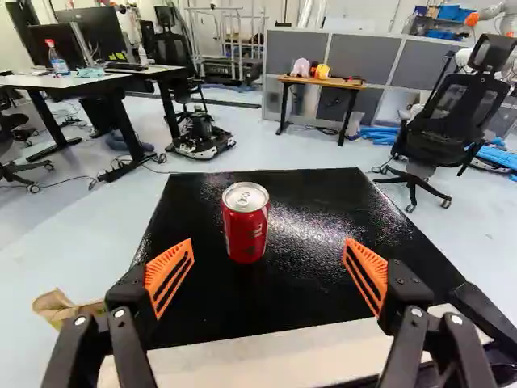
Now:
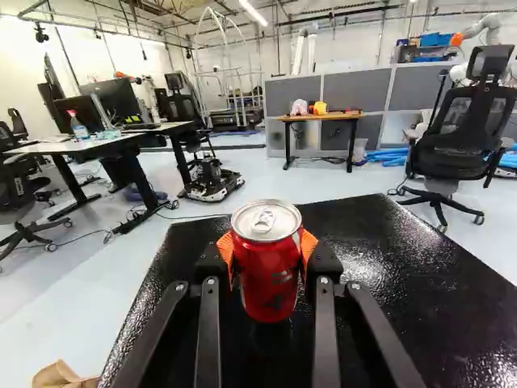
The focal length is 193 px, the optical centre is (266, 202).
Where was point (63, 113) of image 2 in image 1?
[40, 42]
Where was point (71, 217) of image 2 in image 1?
[52, 160]
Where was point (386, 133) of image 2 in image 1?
[383, 110]
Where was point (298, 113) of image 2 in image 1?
[299, 74]
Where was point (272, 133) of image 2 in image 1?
[269, 93]
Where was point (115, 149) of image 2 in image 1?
[98, 90]
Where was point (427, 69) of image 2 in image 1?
[436, 46]
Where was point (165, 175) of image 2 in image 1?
[151, 124]
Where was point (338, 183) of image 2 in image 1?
[328, 155]
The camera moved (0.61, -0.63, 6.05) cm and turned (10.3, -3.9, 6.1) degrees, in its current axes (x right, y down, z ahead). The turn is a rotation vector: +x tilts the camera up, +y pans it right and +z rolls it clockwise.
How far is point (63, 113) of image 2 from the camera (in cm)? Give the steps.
Match in image 1: (40, 42)
Lens distortion: too large to triangulate
Depth ≈ 170.8 cm
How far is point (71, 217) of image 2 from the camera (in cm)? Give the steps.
Match in image 1: (52, 160)
Lens distortion: too large to triangulate
Depth ≈ 208.9 cm
